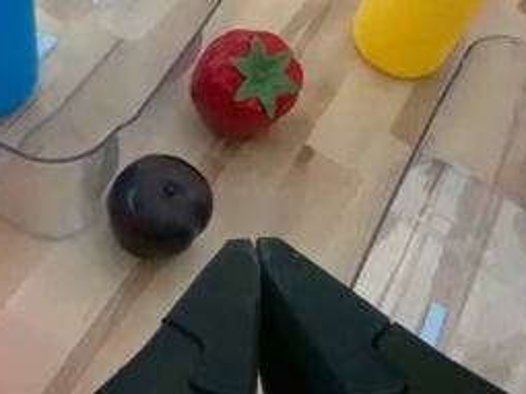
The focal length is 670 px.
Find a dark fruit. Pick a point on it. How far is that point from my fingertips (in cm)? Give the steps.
Where the fingertips would meet: pixel (257, 263), depth ≈ 11.0 cm
Dark fruit: pixel (159, 194), depth ≈ 34.9 cm
Forward = object depth - fingertip depth = 34.9 - 11.0 = 23.9 cm
Right of the fingertips ≈ -2.8 cm
Down from the fingertips ≈ 0.6 cm
Straight-line distance = √(forward² + right² + down²) = √(23.9² + (-2.8)² + 0.6²) = 24.1 cm
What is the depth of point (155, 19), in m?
0.48
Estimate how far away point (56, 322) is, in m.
0.35
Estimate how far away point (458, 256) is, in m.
0.41
